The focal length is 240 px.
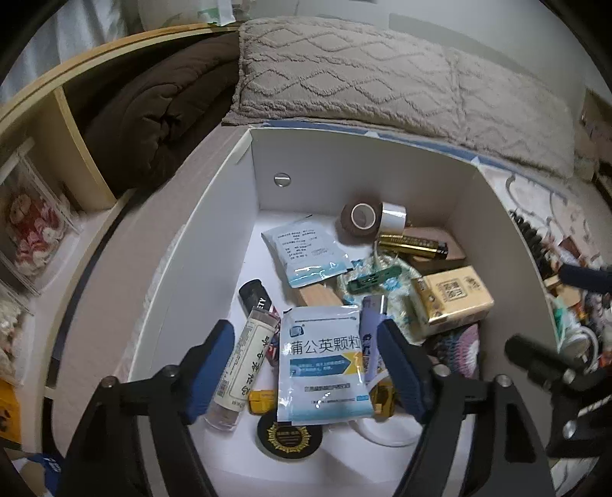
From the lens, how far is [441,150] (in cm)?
40.6

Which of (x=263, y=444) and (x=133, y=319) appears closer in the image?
(x=263, y=444)

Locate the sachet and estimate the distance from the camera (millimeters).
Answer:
[323, 367], 156 millimeters

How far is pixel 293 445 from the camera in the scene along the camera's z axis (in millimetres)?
128

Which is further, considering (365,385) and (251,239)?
(251,239)

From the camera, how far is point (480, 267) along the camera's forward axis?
0.195 meters

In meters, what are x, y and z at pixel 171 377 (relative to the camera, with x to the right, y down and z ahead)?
(-0.044, 0.039, 0.064)

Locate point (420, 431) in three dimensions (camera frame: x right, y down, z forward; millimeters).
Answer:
(102, 147, 145)

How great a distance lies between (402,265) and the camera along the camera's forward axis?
0.756ft

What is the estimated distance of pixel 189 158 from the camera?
0.408 m

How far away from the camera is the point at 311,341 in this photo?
17.1 cm

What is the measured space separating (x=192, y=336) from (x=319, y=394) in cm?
9.3

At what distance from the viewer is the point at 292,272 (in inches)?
8.61

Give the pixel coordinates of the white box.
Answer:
(214,245)

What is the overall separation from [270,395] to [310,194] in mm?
218

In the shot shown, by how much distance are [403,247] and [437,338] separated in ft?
0.327

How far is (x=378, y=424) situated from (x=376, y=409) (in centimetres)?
1.6

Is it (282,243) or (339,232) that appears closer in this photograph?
(282,243)

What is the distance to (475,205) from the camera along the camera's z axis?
20.6cm
